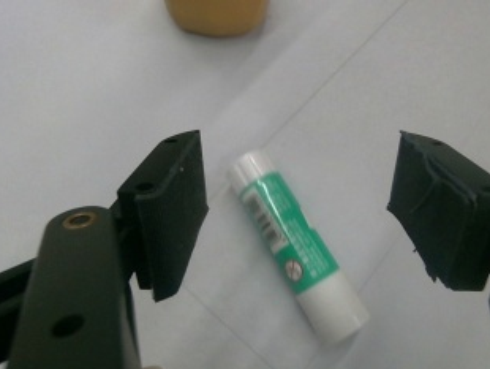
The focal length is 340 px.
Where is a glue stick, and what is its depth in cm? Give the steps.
Location: (339, 315)
Edge pixels: (239, 158), (349, 335)
Size in pixels = sqrt((349 - 239)^2 + (335 - 158)^2) = 208 px
Actual size: about 9.6 cm
Distance from the camera = focal length * actual size / size in pixels = 340 * 9.6 / 208 = 15.7 cm
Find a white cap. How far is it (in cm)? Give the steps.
Location: (255, 165)
Edge pixels: (231, 179), (268, 157)
Size in pixels = sqrt((268 - 231)^2 + (179 - 157)^2) = 43 px
Actual size: about 2.1 cm
Distance from the camera = focal length * actual size / size in pixels = 340 * 2.1 / 43 = 16.6 cm
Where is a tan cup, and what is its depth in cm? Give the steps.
Location: (207, 18)
Edge pixels: (173, 18), (263, 18)
Size in pixels = 263 - 173 = 90 px
Actual size: about 5.6 cm
Distance from the camera = focal length * actual size / size in pixels = 340 * 5.6 / 90 = 21.2 cm
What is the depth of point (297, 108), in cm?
21.1
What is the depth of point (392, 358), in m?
0.168
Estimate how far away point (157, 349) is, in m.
0.160
